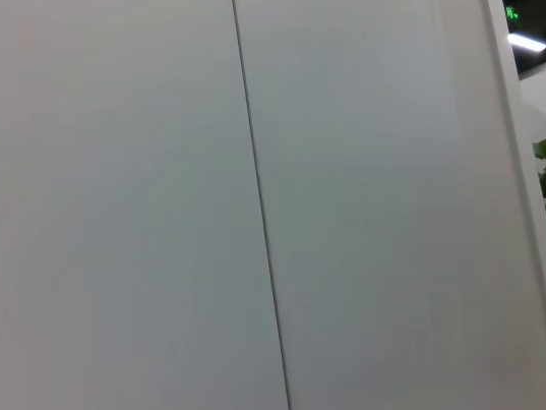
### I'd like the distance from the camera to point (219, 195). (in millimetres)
647 millimetres

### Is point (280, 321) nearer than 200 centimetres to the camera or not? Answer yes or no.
yes

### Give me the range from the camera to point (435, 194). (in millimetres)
914 millimetres

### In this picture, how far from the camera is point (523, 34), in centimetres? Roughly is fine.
522 centimetres

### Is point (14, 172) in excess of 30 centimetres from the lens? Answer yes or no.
yes

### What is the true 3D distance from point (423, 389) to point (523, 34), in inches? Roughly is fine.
201 inches

